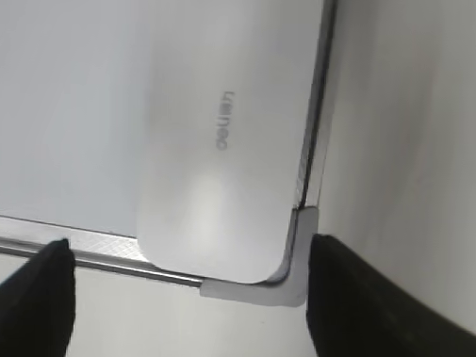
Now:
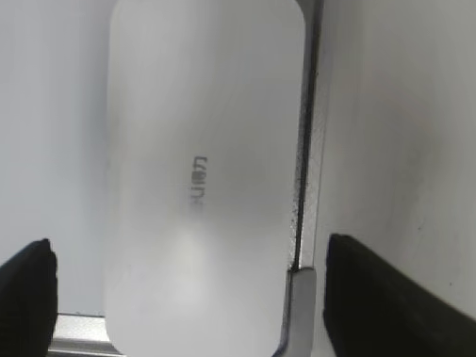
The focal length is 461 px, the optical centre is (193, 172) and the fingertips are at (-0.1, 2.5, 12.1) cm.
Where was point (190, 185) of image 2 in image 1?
[218, 115]
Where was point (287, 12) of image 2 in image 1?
out of view
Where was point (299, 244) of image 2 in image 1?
[306, 186]
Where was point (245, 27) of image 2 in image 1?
out of view
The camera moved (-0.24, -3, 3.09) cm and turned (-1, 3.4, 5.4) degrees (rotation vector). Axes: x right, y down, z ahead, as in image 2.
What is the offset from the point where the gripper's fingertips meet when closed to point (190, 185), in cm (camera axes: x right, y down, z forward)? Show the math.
Same point in image 1: (218, 115)
Lens distortion: small
Without the rotation = (218, 115) rotated by (1, -3.4, -5.4) degrees = (185, 106)
Shift in y = 106 − 185 = -79 px
Pixels from centre = 106 − 172 = -66 px
Depth = (focal length × move down − pixels from centre × move ahead) ÷ shift = (461 × (-3) − (-66) × 3.09) ÷ (-79) = (-1383 − (-203.94)) ÷ (-79) = -1179.06 ÷ (-79) = 14.9 cm
Right of the camera = (x − centre x) × depth ÷ focal length = (190 − 193) × 14.9 ÷ 461 = -0.1 cm
Down from the camera = (y − centre y) × depth ÷ focal length = (185 − 172) × 14.9 ÷ 461 = 0.4 cm
From the fingertips = (right, down, depth) − fingertips = (-0.1, 0.4, 14.9) − (-0.1, 2.5, 12.1) = (0.0, -2.1, 2.8) cm
Is that point where the fingertips would close? no
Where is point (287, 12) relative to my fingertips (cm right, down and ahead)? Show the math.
Same point in image 1: out of view, so can't triangulate
Depth ≈ 14.8 cm
Right of the camera = (x − centre x) × depth ÷ focal length = (287 − 193) × 14.8 ÷ 461 = 3.0 cm
Down from the camera = (y − centre y) × depth ÷ focal length = (12 − 172) × 14.8 ÷ 461 = -5.1 cm
From the fingertips = (right, down, depth) − fingertips = (3.0, -5.1, 14.8) − (-0.1, 2.5, 12.1) = (3.1, -7.6, 2.7) cm
Is that point where the fingertips would close? no
